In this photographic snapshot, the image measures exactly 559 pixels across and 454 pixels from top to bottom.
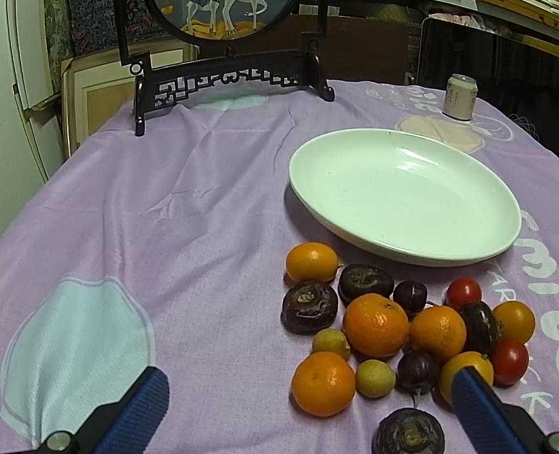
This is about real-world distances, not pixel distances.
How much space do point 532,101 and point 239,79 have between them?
4.187 ft

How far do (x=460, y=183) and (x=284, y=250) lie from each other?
25.0cm

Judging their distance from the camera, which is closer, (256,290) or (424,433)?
(424,433)

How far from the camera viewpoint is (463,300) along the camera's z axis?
0.766 feet

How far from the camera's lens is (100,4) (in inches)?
46.15

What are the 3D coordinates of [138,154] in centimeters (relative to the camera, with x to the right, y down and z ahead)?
(-21.2, -11.3, 48.9)

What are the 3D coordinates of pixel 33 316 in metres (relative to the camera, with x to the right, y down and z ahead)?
(-0.218, 0.069, 0.242)

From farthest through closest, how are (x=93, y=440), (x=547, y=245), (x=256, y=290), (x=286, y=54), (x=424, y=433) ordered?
(x=286, y=54), (x=547, y=245), (x=256, y=290), (x=424, y=433), (x=93, y=440)

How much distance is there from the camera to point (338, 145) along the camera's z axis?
16.86 inches

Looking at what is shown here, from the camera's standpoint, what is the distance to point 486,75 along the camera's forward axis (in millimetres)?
1133

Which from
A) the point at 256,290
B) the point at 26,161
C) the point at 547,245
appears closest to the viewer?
the point at 256,290

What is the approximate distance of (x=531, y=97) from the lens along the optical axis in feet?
3.720

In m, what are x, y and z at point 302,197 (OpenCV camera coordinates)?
(0.020, -0.027, 0.310)

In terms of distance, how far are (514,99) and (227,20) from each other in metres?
1.237

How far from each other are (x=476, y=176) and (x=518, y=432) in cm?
39.3

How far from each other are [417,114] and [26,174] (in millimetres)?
1456

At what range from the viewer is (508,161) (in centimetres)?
47.2

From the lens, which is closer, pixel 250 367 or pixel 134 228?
pixel 250 367

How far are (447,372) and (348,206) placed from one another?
0.203m

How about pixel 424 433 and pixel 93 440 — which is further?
pixel 424 433

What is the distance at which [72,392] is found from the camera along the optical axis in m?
0.187

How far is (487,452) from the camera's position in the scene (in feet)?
0.220

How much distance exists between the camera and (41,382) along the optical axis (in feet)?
0.596
